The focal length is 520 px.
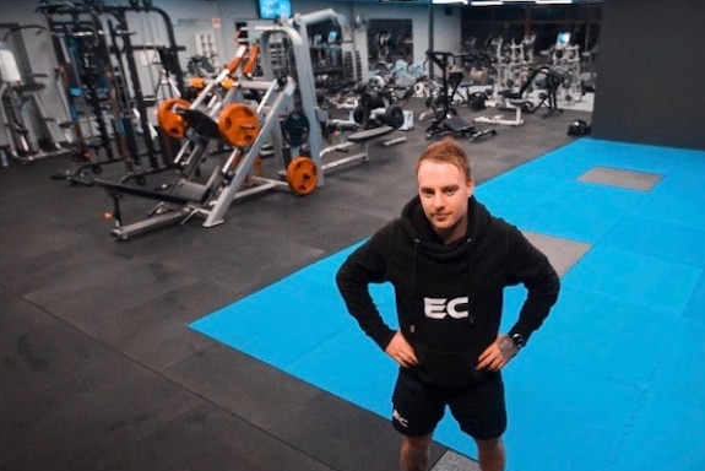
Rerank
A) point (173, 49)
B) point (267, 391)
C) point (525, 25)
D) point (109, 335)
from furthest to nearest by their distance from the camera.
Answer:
point (525, 25), point (173, 49), point (109, 335), point (267, 391)

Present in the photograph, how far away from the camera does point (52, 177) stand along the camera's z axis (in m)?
7.76

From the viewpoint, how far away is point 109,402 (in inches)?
112

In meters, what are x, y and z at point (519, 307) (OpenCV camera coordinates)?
(1.18, 0.51, 3.74)

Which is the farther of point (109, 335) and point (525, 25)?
point (525, 25)

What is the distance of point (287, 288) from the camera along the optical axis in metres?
4.13

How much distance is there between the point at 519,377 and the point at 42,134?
34.2ft

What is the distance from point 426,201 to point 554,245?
142 inches

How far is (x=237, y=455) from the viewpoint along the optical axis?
244 centimetres

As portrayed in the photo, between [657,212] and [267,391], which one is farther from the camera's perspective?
[657,212]

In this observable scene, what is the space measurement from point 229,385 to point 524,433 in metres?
1.61

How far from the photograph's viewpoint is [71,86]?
30.0 ft

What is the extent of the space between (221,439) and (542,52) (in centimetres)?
2162

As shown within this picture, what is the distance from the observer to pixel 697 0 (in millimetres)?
7746

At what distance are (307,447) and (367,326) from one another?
3.47ft

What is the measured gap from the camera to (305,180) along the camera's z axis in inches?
258

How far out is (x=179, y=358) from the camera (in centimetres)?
324

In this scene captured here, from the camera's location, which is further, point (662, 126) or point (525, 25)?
point (525, 25)

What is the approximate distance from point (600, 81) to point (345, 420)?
8213mm

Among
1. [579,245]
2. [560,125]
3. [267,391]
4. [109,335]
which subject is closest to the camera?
[267,391]

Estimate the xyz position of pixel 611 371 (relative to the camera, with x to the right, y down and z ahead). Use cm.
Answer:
(146, 77, 301)

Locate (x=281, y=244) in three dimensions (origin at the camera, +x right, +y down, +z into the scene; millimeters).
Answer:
(-696, 94, 5031)

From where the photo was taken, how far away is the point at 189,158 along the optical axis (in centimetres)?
668
